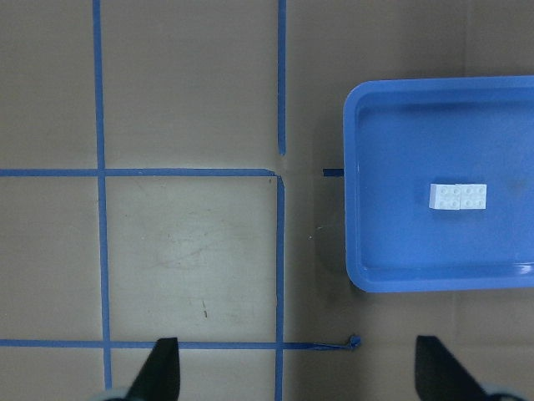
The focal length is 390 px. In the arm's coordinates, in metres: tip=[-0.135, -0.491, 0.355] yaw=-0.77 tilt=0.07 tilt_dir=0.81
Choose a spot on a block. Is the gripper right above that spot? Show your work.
Block: at (445, 195)
Going straight down, the gripper lands at: (281, 233)
Error right in the image ≈ 0.213 m
Error up in the image ≈ 0.045 m
Image right, in the arm's axes = (cos(yaw), sin(yaw)) = (cos(-0.77), sin(-0.77)) = (0.718, -0.696)
Image up, in the arm's axes = (-sin(yaw), cos(yaw)) = (0.696, 0.718)
Move = error right × image right + error up × image up = 0.213 × (0.718, -0.696) + 0.045 × (0.696, 0.718) = (0.184, -0.116) m
Target = tip + move = (-0.135, -0.491) + (0.184, -0.116) = (0.049, -0.607) m
Length of the move = √(0.184² + (-0.116)²) = 0.218 m
Lined up (within 0.02 m)? 0.218 ≥ 0.02, so no
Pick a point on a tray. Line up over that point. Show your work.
Tray: at (415, 134)
Going straight down, the gripper lands at: (281, 233)
Error right in the image ≈ 0.181 m
Error up in the image ≈ 0.127 m
Image right, in the arm's axes = (cos(yaw), sin(yaw)) = (cos(-0.77), sin(-0.77)) = (0.718, -0.696)
Image up, in the arm's axes = (-sin(yaw), cos(yaw)) = (0.696, 0.718)
Move = error right × image right + error up × image up = 0.181 × (0.718, -0.696) + 0.127 × (0.696, 0.718) = (0.218, -0.035) m
Target = tip + move = (-0.135, -0.491) + (0.218, -0.035) = (0.083, -0.526) m
Length of the move = √(0.218² + (-0.035)²) = 0.221 m
Lined up already (within 0.02 m)? 0.221 ≥ 0.02, so no
